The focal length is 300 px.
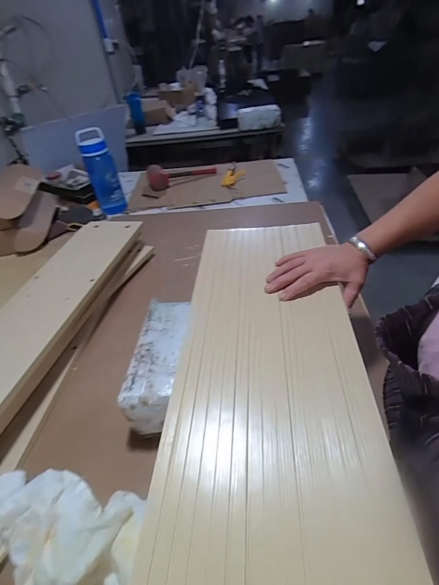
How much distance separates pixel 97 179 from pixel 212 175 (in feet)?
1.821

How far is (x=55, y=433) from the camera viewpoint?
0.532m

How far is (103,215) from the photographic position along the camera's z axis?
1197mm

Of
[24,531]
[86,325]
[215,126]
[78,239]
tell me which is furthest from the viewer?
[215,126]

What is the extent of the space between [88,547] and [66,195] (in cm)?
126.0

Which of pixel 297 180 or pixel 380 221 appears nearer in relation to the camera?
pixel 380 221

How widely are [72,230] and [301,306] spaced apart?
938 millimetres

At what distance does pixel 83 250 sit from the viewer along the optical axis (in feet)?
2.609

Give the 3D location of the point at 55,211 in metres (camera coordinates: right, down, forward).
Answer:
(-0.702, -0.346, 1.301)

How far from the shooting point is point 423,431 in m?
0.271

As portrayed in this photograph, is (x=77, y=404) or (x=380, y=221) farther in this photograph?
(x=77, y=404)

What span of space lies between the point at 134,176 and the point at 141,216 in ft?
1.777

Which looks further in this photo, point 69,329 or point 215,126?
point 215,126

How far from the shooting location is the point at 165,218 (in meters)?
1.115

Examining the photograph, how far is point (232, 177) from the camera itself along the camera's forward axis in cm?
138.2

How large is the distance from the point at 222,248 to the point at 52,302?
1.195 feet

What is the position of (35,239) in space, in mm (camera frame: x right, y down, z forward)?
(-619, -178, 1020)

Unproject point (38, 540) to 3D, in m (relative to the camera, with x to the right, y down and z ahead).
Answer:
(-0.214, 0.294, 0.360)

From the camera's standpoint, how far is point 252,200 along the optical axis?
3.925 feet

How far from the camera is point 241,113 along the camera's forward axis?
2005 mm

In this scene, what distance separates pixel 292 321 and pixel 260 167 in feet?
3.996

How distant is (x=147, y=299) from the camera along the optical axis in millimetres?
765

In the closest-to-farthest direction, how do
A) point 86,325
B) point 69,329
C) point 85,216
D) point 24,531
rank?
point 24,531
point 69,329
point 86,325
point 85,216
